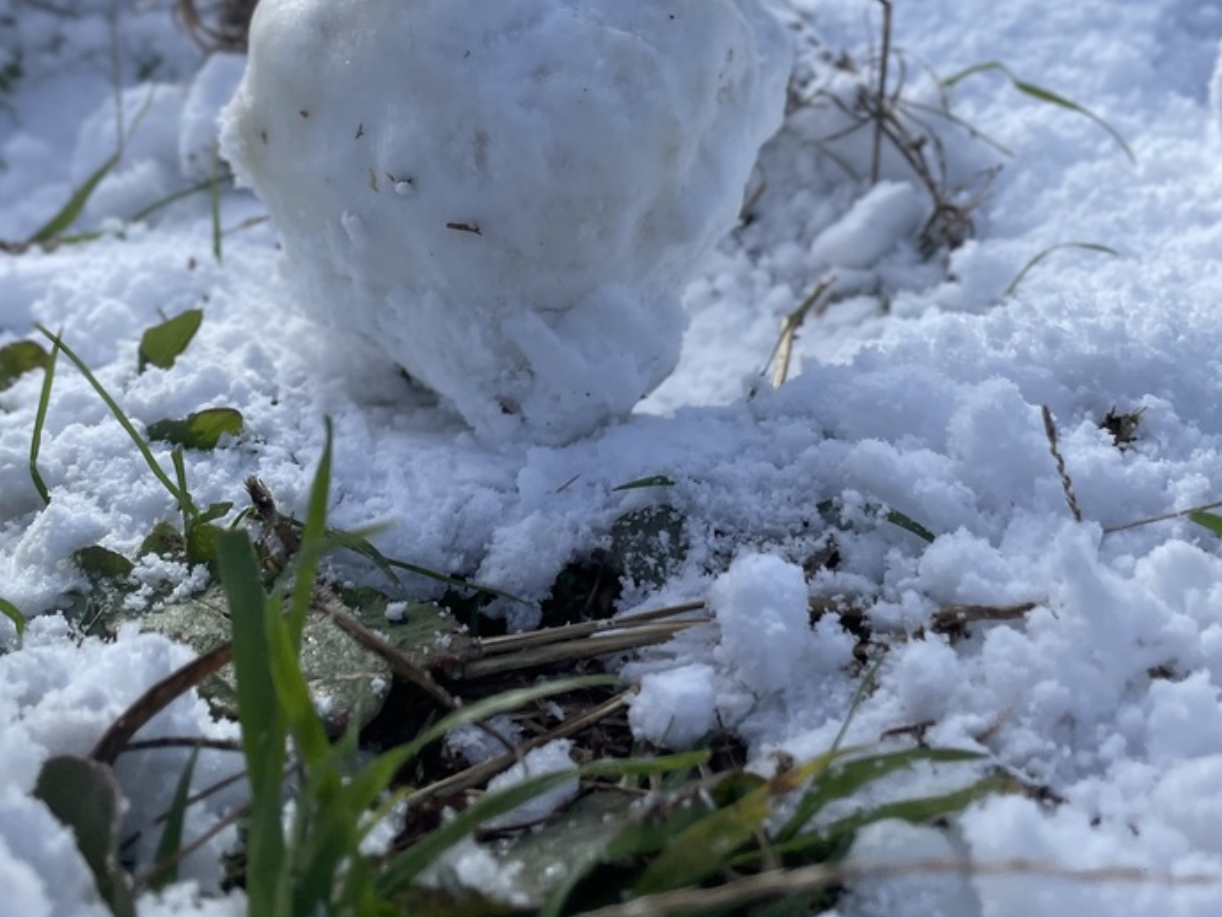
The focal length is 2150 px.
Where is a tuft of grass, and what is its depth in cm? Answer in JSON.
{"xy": [543, 825], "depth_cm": 38.4}
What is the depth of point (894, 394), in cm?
47.4
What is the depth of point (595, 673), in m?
0.427
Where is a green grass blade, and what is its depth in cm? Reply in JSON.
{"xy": [256, 736], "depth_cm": 35.6}
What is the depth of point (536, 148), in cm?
46.0
